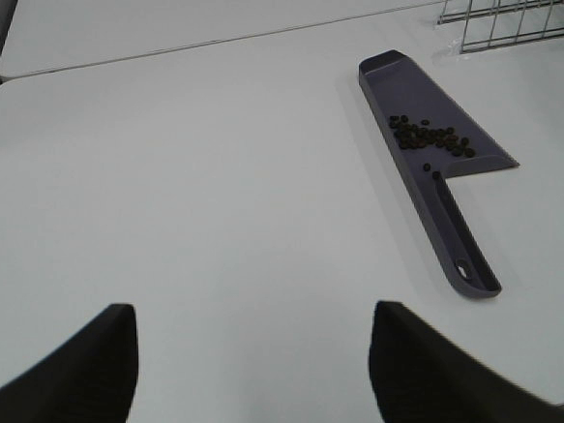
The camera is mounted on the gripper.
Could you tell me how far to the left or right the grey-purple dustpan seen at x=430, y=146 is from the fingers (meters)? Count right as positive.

0.193

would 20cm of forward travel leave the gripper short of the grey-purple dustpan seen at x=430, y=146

Yes.

